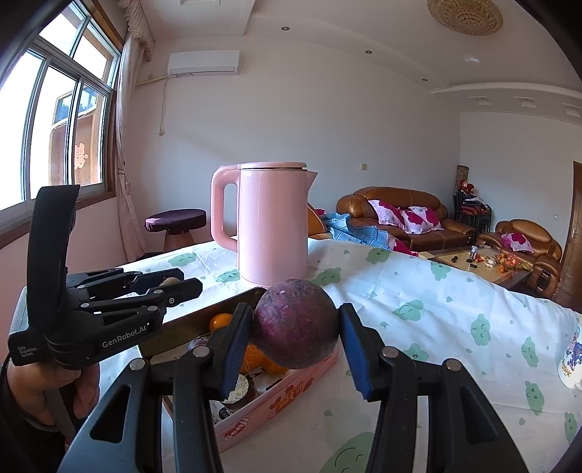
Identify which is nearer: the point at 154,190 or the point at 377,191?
the point at 154,190

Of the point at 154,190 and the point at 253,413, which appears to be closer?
the point at 253,413

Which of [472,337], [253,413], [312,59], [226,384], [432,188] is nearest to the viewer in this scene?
[226,384]

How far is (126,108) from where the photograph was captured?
4.491 ft

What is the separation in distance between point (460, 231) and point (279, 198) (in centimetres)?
330.7

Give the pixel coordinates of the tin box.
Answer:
(276, 396)

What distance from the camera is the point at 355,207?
2.482 meters

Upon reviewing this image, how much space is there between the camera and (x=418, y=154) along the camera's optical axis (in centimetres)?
295.4

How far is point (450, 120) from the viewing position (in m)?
2.974

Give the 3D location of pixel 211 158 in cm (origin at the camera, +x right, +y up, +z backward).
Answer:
(-87.6, 98.9, -213.7)

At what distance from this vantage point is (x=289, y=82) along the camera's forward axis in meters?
2.089

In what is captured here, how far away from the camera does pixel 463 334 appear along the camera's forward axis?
0.265 m

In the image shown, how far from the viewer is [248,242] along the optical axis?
0.397 meters

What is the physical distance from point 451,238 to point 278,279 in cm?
286.1

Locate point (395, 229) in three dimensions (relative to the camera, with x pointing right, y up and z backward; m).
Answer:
(1.027, 0.213, -2.094)

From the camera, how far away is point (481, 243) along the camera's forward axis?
93.81 inches

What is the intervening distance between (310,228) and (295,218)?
0.953 m

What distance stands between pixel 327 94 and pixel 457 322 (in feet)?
9.408
